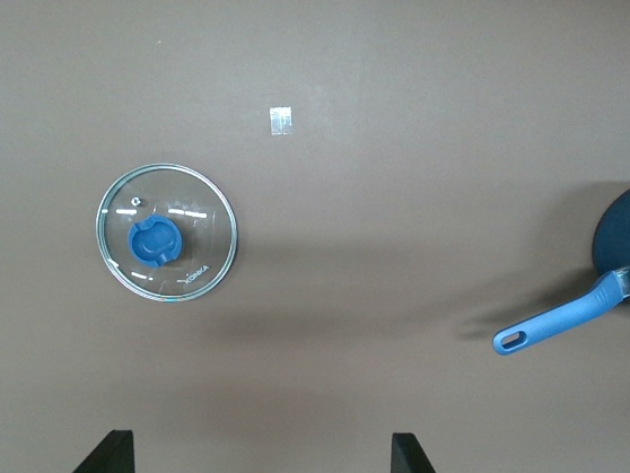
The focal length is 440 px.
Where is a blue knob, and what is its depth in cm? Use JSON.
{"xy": [155, 237], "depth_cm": 49.5}
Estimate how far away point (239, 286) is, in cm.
56.0
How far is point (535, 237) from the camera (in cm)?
54.6
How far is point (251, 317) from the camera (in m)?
0.57
